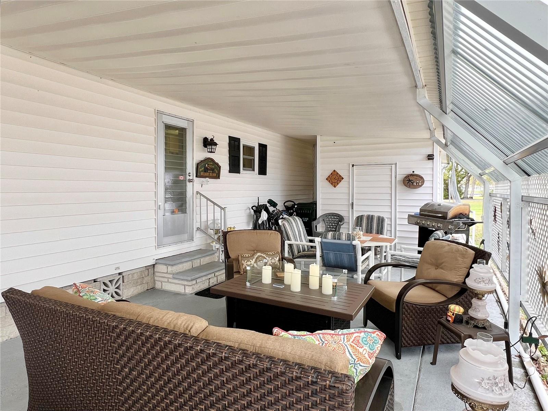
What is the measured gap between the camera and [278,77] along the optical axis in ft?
12.6

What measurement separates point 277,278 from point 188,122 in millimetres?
3667

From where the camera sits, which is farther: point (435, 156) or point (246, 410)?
point (435, 156)

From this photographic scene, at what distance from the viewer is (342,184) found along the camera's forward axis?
8.53 meters

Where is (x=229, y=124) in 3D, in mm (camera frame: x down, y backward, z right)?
(-1699, -6910, -932)

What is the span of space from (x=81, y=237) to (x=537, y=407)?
4.85m

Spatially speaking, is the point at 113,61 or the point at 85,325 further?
the point at 113,61

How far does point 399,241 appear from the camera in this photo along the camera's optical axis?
8.03 meters

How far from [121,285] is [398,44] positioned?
4.56 metres

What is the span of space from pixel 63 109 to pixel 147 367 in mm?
3719

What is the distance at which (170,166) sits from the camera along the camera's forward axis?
5.50m

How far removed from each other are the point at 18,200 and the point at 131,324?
299cm

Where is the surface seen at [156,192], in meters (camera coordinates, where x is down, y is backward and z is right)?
(-0.21, -5.24, -1.87)

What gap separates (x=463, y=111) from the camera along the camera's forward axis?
4.14 m

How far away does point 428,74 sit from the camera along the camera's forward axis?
3809 mm

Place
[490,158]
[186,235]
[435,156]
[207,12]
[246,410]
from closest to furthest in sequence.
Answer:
[246,410]
[207,12]
[490,158]
[186,235]
[435,156]

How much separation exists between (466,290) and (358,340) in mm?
2233

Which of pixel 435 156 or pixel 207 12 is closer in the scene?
pixel 207 12

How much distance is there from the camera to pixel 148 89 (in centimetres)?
477

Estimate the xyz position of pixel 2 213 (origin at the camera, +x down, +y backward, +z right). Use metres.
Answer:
(0.08, -3.43, -2.83)

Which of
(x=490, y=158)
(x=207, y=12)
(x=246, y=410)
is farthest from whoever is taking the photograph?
(x=490, y=158)

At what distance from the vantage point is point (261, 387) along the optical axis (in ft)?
3.96

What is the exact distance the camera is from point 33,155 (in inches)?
145
